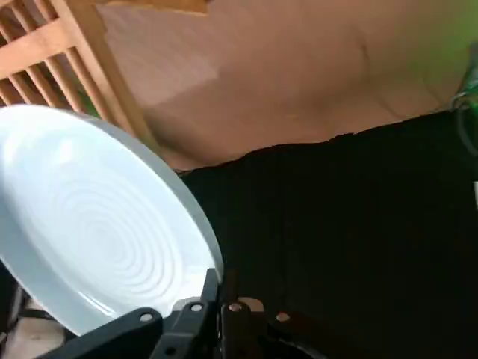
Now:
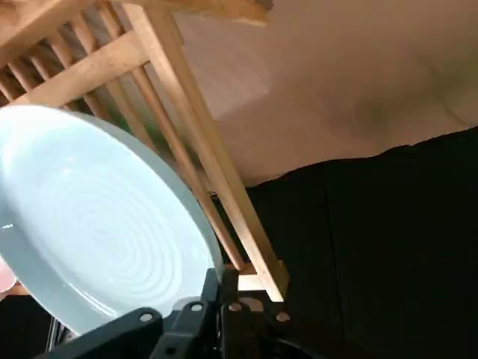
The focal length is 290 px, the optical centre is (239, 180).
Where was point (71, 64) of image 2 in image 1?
[13, 40]
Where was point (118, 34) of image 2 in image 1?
[51, 19]
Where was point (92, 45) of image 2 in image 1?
[30, 25]
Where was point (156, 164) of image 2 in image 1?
moved
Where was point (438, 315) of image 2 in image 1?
[363, 281]
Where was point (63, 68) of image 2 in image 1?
[6, 42]
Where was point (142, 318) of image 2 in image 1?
on the gripper
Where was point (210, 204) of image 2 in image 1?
hidden
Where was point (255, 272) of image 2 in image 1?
hidden
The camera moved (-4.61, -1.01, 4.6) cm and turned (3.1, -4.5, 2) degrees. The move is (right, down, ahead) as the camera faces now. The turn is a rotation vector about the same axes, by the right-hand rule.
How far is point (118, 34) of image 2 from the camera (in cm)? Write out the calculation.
In image 1: (51, 19)
Lens distortion: small
Without the rotation = (51, 19) rotated by (-3.1, 4.5, -2) degrees = (81, 51)
Disparity in x = 81 − 118 = -37 px
Pixels from centre = 81 − 239 = -158 px
Depth = (focal length × move right − pixels from centre × move ahead) ÷ disparity = (290 × (-4.61) − (-158) × 4.6) ÷ (-37) = (-1336.9 − (-726.8)) ÷ (-37) = -610.1 ÷ (-37) = 16.5 cm
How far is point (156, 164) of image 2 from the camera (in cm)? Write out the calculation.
In image 1: it moved, so can't triangulate
Estimated depth ≈ 13.0 cm
